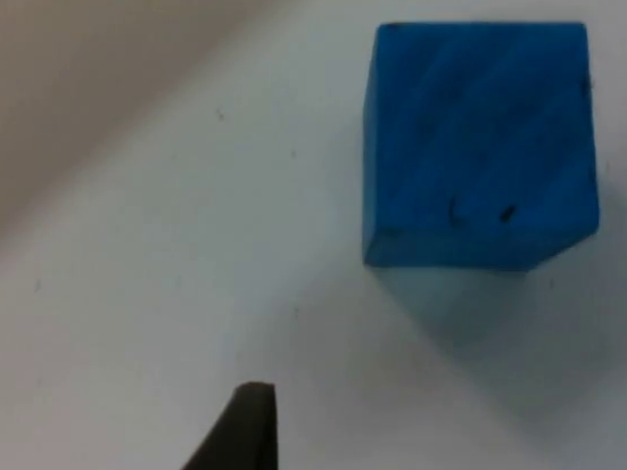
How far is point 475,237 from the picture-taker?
152mm

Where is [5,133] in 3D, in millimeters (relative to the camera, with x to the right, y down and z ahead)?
(-93, -30, 210)

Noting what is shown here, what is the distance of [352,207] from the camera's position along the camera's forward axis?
8.08 inches

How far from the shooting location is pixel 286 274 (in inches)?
7.90

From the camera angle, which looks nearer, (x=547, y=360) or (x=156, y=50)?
(x=547, y=360)

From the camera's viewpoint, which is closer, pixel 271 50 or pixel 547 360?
pixel 547 360

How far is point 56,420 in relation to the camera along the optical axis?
19.1 cm

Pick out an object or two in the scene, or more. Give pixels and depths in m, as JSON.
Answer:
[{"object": "block", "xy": [477, 142], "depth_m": 0.148}]

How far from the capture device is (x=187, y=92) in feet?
0.699

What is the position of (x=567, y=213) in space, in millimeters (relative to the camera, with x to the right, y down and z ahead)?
(52, -4, 144)

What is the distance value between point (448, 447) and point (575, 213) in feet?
0.260

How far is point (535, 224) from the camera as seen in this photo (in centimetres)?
14.4

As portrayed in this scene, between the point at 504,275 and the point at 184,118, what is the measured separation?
0.106 m

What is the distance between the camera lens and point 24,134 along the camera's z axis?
8.26 inches

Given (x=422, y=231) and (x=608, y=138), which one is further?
(x=608, y=138)

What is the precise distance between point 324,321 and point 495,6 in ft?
0.369

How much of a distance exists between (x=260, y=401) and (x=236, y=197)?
4.17 inches

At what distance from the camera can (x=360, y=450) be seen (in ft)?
0.622
